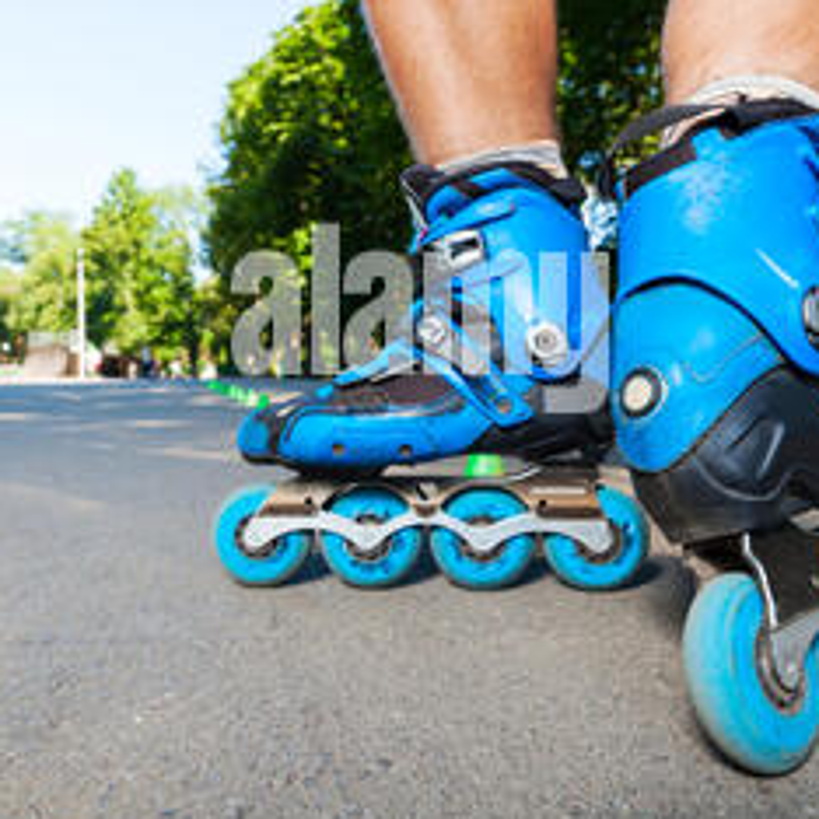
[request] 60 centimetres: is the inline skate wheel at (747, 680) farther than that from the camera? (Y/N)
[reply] N.
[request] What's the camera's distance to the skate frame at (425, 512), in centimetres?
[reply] 58.0 centimetres.
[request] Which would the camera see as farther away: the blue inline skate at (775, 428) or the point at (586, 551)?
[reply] The point at (586, 551).
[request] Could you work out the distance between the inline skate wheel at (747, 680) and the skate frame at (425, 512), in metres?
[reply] 0.277 metres.
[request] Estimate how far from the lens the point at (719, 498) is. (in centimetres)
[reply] 39.3 centimetres.
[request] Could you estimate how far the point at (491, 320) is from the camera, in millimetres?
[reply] 582 millimetres.
